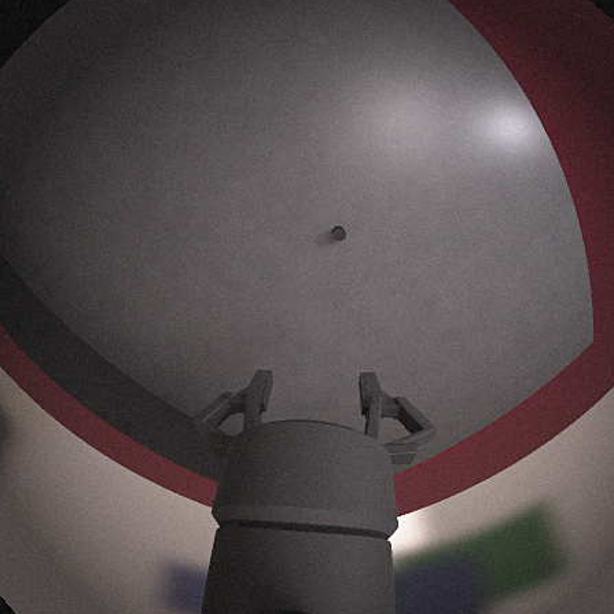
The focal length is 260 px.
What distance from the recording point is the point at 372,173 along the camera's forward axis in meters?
0.32

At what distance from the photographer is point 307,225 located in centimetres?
35.8

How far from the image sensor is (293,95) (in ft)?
0.88

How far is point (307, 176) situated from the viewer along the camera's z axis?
324 millimetres

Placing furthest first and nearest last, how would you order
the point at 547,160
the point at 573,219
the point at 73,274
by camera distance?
1. the point at 73,274
2. the point at 573,219
3. the point at 547,160

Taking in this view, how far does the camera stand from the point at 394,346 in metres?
0.46

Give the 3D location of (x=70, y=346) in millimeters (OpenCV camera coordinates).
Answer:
(-566, 74, 443)

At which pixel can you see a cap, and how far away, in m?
(338, 234), 0.346 m

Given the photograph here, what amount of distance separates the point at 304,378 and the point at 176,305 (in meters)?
0.28

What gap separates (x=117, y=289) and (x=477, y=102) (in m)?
0.67

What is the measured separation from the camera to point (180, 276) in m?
0.40

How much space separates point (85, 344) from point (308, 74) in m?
0.70

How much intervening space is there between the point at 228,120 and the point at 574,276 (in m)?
0.70

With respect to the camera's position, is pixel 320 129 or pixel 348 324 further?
pixel 348 324

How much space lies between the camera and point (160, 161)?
12.16 inches

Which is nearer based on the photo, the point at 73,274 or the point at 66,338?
the point at 73,274

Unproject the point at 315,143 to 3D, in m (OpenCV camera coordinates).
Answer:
(0.006, -0.216, 0.301)

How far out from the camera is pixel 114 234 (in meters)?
0.36
